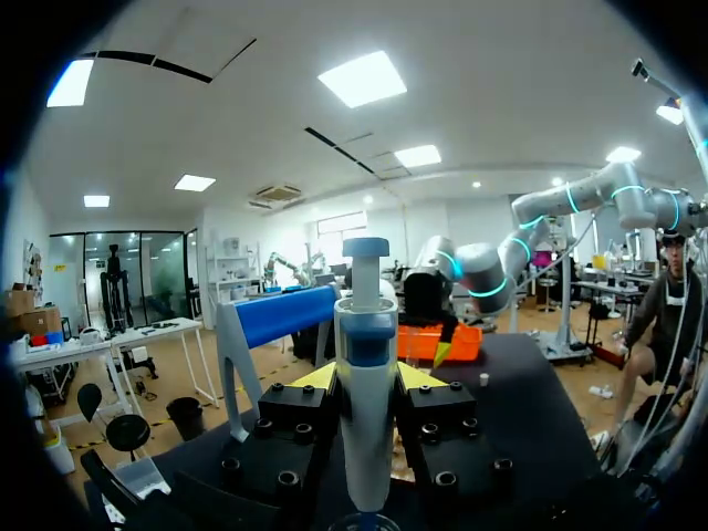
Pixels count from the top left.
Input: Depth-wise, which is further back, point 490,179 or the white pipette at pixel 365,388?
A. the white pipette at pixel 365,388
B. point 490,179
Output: B. point 490,179
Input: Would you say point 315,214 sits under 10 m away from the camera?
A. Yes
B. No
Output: A. Yes
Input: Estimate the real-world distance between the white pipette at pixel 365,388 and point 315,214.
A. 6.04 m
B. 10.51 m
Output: A. 6.04 m
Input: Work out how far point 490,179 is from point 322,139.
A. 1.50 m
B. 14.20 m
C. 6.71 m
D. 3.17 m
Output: D. 3.17 m
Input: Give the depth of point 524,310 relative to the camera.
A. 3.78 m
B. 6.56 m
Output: A. 3.78 m
